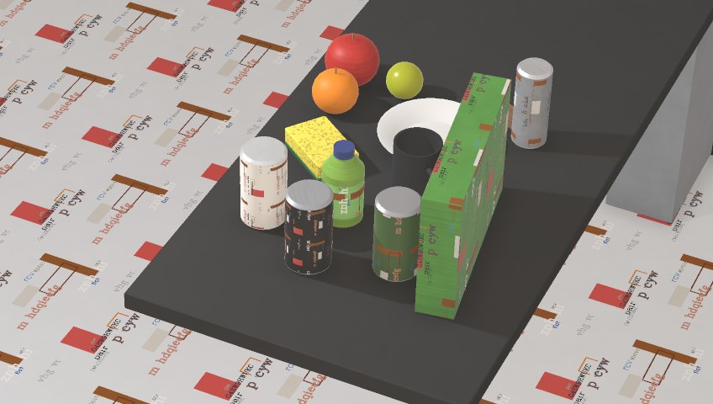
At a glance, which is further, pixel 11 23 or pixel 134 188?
pixel 11 23

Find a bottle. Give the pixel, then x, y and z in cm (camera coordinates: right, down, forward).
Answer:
[345, 183], at (-1.6, -2.5, 321.0)

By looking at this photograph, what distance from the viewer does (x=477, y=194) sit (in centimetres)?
311.0

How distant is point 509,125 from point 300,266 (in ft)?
1.529

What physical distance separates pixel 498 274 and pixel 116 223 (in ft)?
5.315

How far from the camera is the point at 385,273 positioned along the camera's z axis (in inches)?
124.43

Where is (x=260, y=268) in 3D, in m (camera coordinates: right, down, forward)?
(-0.133, 0.093, 3.185)

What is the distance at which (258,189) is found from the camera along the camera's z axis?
3.201 meters

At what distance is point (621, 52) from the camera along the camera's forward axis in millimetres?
3618

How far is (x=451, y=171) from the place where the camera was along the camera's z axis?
9.996 feet

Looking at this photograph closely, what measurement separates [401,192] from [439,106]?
1.203 feet

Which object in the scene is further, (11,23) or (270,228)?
(11,23)

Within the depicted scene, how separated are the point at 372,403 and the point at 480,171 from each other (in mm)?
1255

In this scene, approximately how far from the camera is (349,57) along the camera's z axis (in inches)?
136.76

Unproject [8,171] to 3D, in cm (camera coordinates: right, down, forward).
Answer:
(-72.3, -6.4, 478.0)

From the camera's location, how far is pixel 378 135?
11.151 ft

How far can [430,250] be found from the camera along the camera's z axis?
3.049 meters

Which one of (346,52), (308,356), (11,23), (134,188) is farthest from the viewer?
(11,23)
